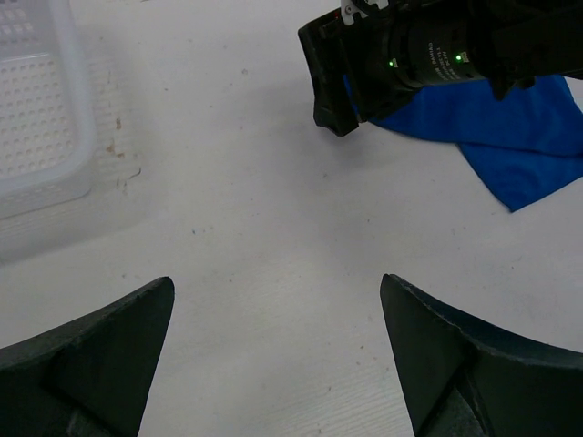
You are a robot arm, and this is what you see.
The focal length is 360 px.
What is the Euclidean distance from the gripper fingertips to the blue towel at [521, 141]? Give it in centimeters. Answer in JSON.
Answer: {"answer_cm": 44.6}
